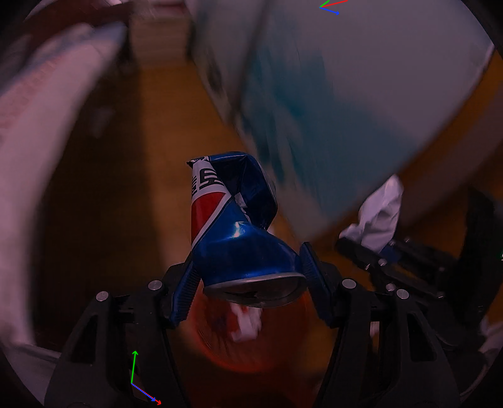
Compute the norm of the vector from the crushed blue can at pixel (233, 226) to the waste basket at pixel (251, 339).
They're about 56.2 cm apart.
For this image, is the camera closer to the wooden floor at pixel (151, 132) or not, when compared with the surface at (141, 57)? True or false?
true
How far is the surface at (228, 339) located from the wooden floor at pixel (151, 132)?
About 96.5 cm, straight-line.
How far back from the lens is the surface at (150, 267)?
About 56.5 cm from the camera.
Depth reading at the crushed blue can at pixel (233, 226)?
Estimated at 9.0 cm.
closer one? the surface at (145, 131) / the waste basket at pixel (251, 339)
The waste basket at pixel (251, 339), by the look of it.
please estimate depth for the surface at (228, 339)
Its depth is about 45.8 cm.
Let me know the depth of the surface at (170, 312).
The surface at (170, 312) sits about 6.3 cm away.
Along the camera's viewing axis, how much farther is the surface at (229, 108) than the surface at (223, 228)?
Close to 85.2 cm.
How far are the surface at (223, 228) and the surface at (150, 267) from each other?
Just about 61.3 cm.
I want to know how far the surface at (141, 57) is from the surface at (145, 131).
Best guess: 99.9 cm.
